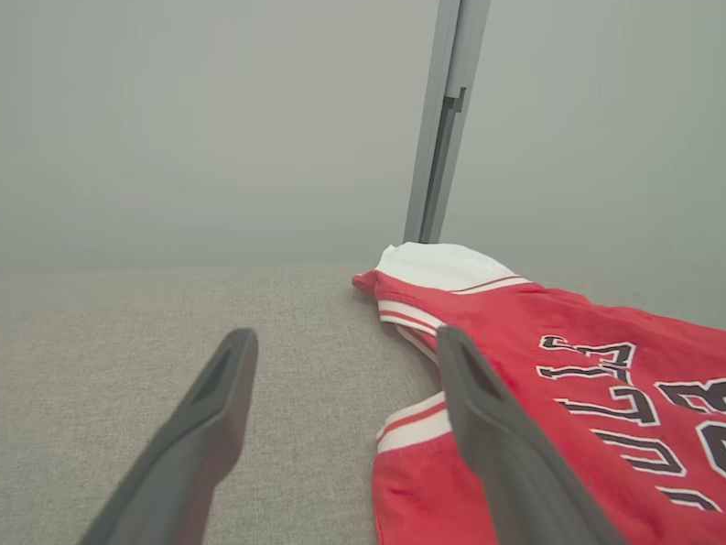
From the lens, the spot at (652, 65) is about 69.8 cm away.
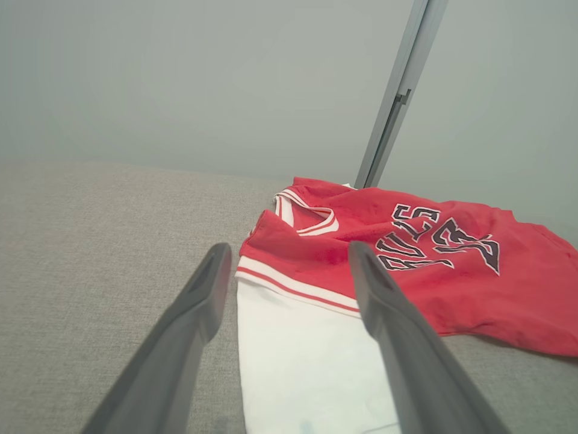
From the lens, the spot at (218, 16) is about 54.0 cm away.
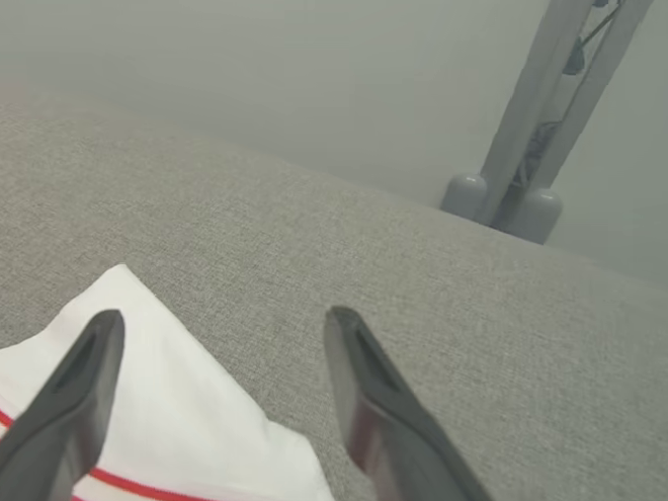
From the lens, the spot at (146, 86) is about 62.9 cm away.
